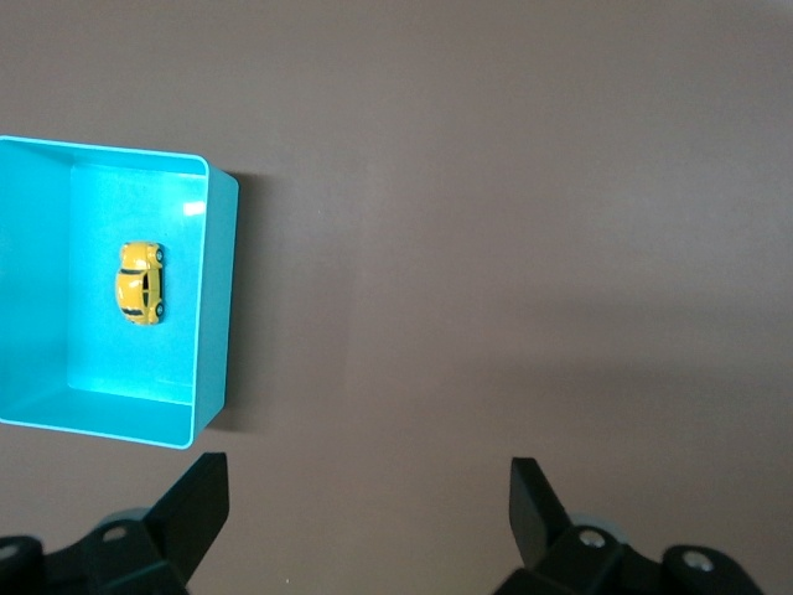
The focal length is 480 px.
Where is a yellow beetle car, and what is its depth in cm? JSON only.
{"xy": [141, 280], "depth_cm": 57.9}
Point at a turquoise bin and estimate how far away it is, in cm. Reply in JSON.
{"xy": [213, 299], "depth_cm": 54.4}
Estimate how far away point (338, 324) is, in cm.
60.3
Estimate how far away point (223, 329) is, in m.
0.588
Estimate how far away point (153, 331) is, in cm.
62.6
